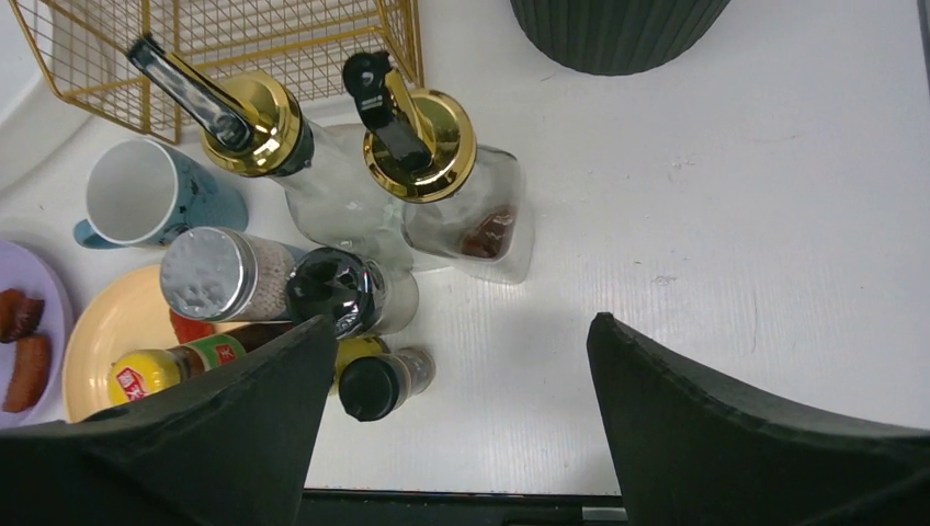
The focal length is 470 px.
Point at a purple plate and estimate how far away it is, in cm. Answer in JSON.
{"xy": [27, 274], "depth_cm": 47.2}
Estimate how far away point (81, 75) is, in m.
0.44
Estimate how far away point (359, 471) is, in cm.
40.4
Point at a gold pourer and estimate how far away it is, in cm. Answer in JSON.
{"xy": [421, 145], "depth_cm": 12.9}
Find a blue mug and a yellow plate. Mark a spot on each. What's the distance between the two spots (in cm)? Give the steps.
Blue mug: pixel (156, 196), depth ≈ 40.3 cm
Yellow plate: pixel (124, 323), depth ≈ 44.4 cm
Difference in the image plane ≈ 12.8 cm
Depth difference = 44.4 - 40.3 = 4.1 cm
Straight-line distance = √(difference in the image plane² + depth difference²) = √(12.8² + 4.1²) = 13.4 cm
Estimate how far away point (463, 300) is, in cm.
40.2
